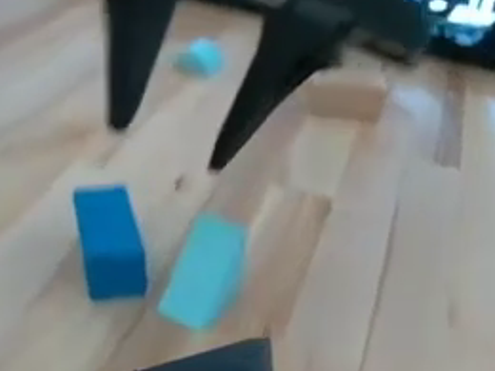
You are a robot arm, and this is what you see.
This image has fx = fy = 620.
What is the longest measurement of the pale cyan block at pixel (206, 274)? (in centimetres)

6.0 cm

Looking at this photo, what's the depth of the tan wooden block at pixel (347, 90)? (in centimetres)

51.6 cm

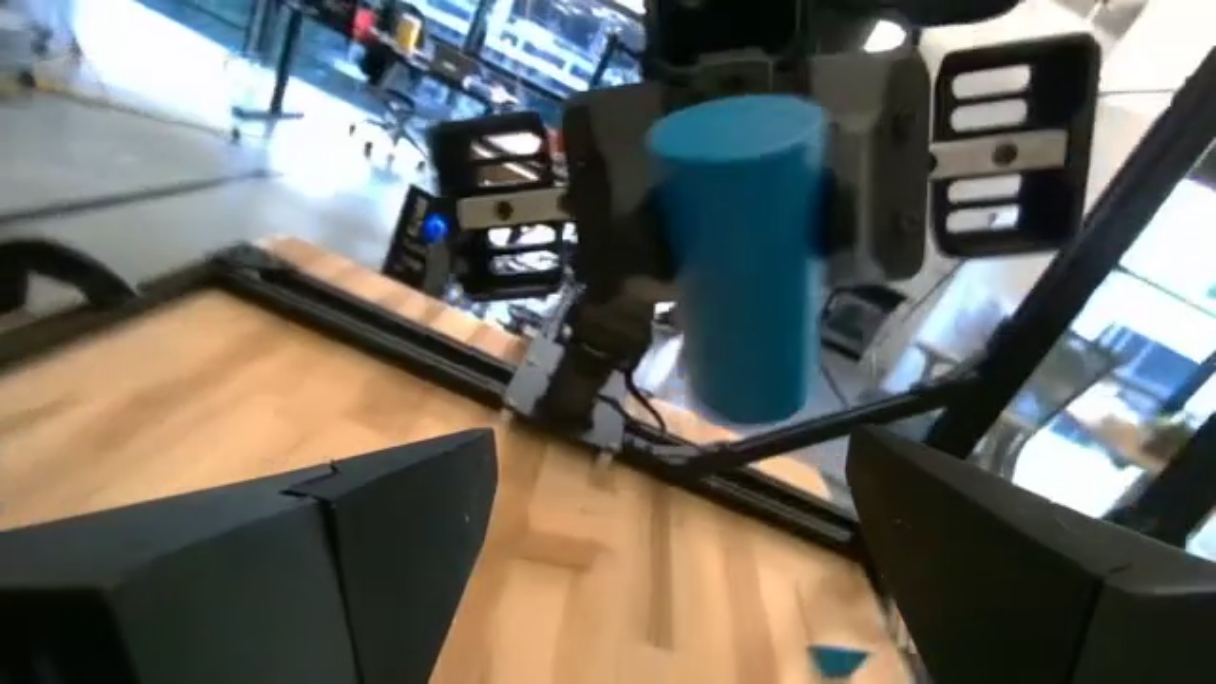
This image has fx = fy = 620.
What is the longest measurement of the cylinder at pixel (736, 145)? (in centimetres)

6.0 cm

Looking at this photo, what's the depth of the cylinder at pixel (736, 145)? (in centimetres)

9.8 cm

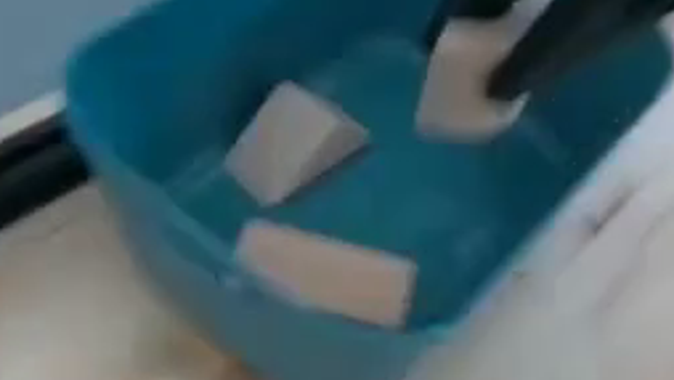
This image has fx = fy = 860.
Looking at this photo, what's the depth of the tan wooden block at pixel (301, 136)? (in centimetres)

33.7 cm

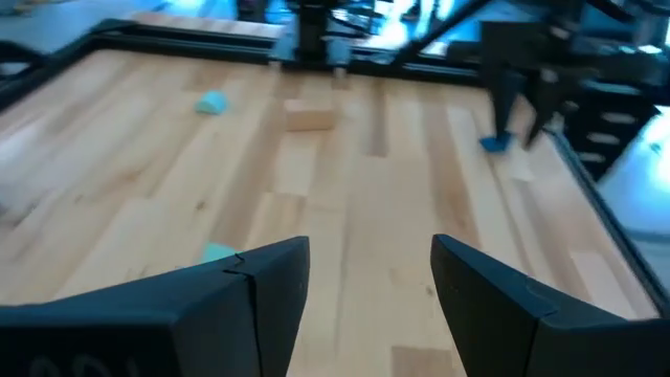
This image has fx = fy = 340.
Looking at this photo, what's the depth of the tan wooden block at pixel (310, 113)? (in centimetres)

43.3 cm

